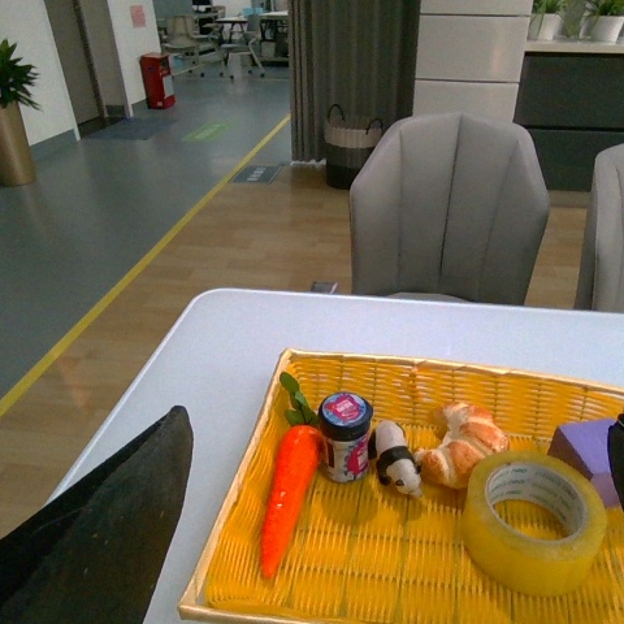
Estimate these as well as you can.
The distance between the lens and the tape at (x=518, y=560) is 39.5 cm.
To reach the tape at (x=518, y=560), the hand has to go right.
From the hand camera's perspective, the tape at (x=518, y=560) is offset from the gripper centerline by 28.9 cm down.
